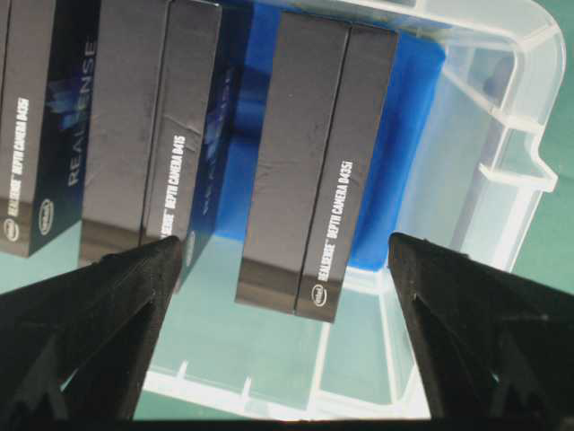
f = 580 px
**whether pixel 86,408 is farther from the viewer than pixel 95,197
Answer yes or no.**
no

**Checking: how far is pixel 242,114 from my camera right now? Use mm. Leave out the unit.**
354

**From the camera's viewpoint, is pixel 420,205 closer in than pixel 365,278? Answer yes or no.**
yes

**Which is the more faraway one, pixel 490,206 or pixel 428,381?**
pixel 490,206

